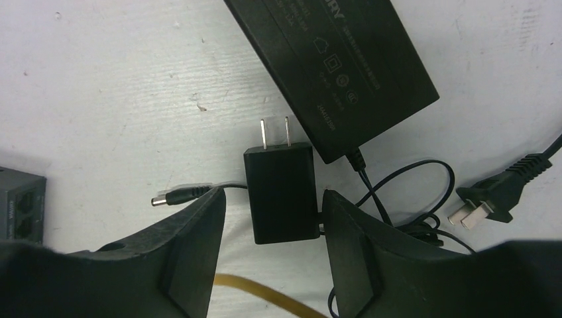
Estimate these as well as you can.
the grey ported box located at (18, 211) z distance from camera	16.3 centimeters
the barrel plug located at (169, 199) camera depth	17.3 centimeters
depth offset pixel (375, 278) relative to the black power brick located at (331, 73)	-5.1 centimeters
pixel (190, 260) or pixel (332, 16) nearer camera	pixel (190, 260)
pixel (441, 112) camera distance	15.9 centimeters
